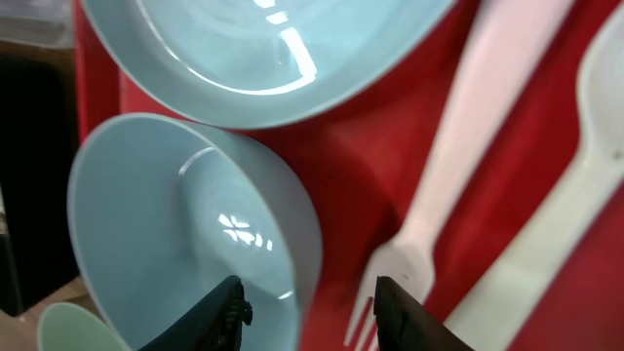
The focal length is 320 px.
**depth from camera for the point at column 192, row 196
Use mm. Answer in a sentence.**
The distance between the lens and the point at column 192, row 196 is 162 millimetres.

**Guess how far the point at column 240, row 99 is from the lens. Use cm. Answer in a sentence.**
Relative to the camera, the point at column 240, row 99 sits at a depth of 13.9 centimetres.

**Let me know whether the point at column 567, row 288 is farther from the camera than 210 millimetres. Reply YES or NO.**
NO

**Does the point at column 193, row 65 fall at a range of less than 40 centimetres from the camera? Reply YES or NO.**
YES

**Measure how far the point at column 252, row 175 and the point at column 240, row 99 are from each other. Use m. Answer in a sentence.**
Measured point to point, the point at column 252, row 175 and the point at column 240, row 99 are 0.049 metres apart.

